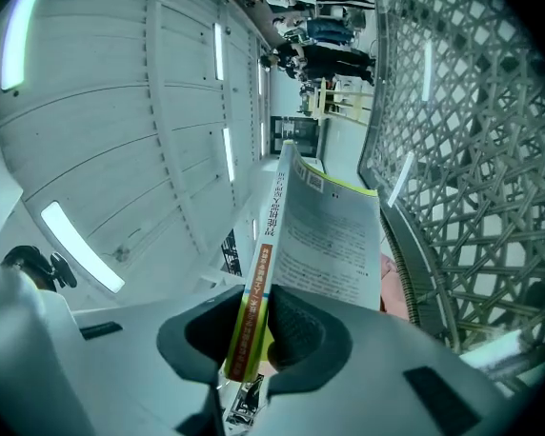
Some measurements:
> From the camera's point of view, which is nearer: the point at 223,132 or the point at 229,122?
The point at 223,132.
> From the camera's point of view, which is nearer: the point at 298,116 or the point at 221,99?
The point at 221,99.
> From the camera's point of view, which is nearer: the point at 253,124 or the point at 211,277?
The point at 211,277.
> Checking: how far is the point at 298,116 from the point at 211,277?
6.18m.
